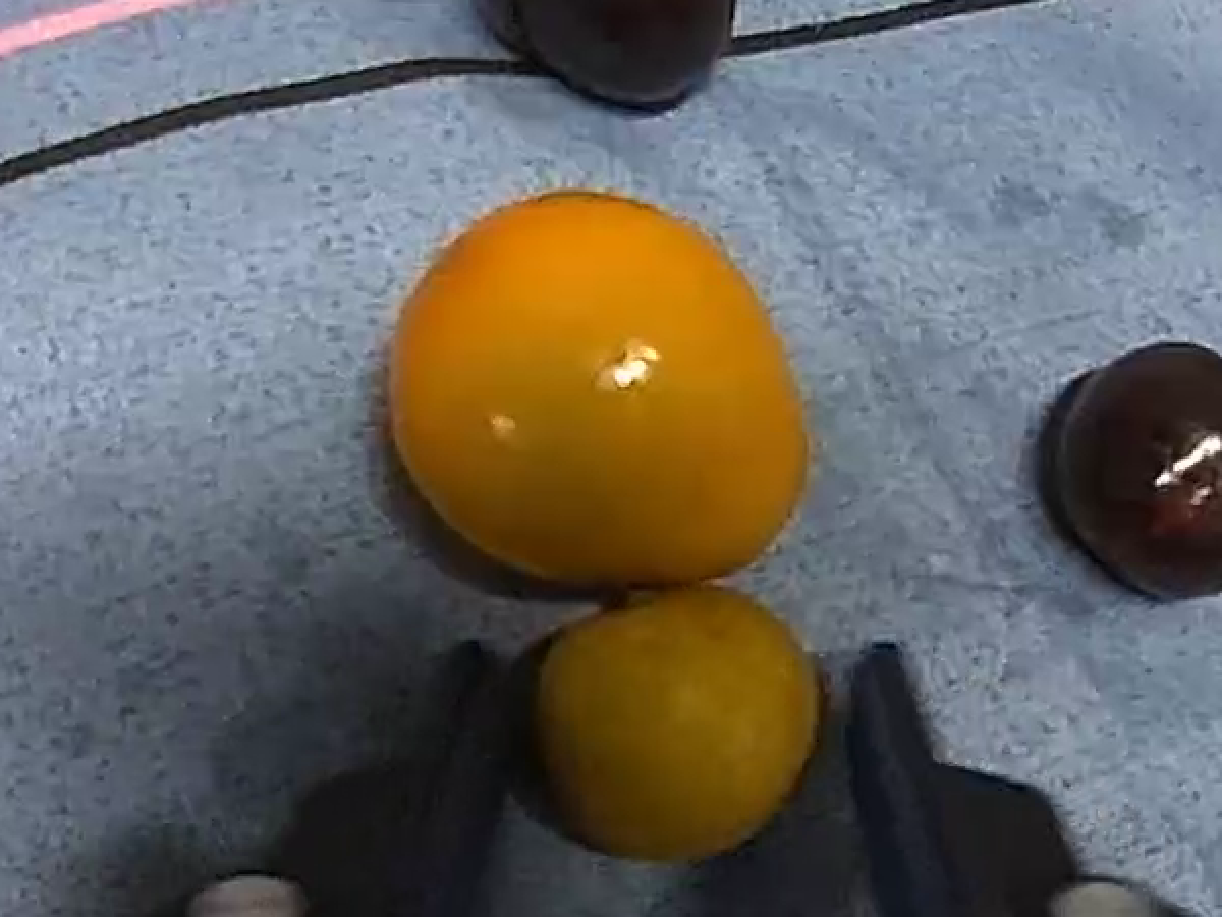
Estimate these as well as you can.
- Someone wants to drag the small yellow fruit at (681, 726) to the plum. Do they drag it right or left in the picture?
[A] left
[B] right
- B
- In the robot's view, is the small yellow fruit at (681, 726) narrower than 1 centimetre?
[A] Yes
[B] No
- B
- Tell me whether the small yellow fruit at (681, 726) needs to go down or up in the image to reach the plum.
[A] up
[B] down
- A
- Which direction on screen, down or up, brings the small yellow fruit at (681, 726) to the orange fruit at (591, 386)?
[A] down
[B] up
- B
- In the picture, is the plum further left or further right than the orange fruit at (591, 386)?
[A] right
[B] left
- A
